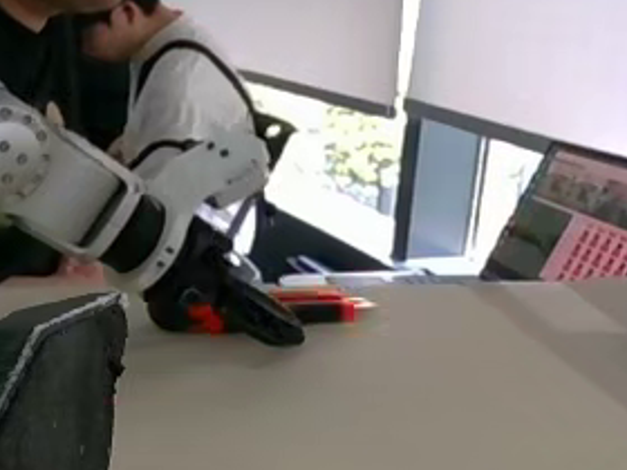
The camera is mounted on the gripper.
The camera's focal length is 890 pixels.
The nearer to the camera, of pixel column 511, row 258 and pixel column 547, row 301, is pixel column 547, row 301.
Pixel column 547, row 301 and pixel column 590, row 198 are 41 centimeters apart.
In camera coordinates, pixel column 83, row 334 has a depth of 9 centimeters.
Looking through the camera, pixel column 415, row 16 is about 161 centimeters away.
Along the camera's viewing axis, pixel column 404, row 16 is 166 centimeters out.
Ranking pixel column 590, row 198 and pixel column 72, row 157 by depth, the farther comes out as pixel column 590, row 198.
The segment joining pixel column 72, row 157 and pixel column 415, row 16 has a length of 124 centimeters.
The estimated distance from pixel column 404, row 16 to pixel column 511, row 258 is 65 centimeters.
